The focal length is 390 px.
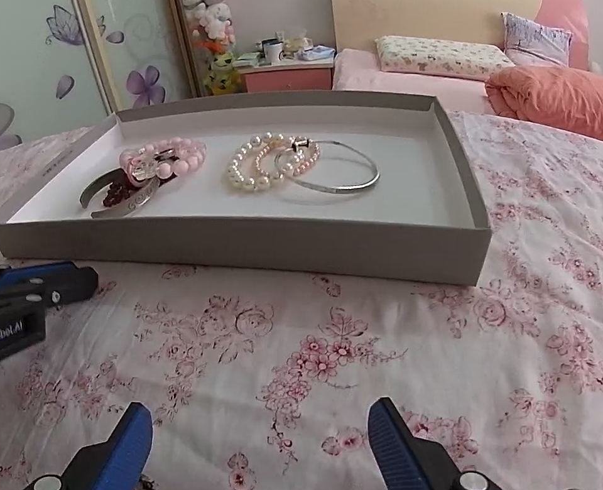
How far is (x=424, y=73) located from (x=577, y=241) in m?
1.611

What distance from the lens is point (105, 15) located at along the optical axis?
1337mm

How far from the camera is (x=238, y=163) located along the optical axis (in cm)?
28.7

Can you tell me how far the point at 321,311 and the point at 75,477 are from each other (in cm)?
13.0

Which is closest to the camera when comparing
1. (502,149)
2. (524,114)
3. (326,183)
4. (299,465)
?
(299,465)

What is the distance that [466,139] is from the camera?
32.8 cm

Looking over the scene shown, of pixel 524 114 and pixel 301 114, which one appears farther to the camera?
pixel 524 114

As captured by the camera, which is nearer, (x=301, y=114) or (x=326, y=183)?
(x=326, y=183)

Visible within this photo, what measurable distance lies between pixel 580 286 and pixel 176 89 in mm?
2259

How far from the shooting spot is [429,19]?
69.65 inches

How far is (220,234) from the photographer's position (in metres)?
0.188

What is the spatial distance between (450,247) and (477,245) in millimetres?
13

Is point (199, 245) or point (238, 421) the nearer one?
point (238, 421)

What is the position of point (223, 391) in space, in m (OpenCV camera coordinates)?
(-0.031, 0.059, 0.147)

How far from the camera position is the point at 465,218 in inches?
8.22

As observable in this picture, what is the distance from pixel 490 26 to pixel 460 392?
2.256m

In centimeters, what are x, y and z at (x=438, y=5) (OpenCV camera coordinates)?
(76.0, -131.3, 171.4)

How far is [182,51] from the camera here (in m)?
2.067

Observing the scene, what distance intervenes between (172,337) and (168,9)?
231.4 cm

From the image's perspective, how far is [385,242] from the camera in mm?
173

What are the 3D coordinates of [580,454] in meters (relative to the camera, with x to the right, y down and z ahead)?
(0.115, 0.075, 0.108)

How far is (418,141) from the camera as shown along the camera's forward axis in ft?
1.033

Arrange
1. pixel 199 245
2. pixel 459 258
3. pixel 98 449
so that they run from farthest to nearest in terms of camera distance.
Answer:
pixel 199 245, pixel 459 258, pixel 98 449
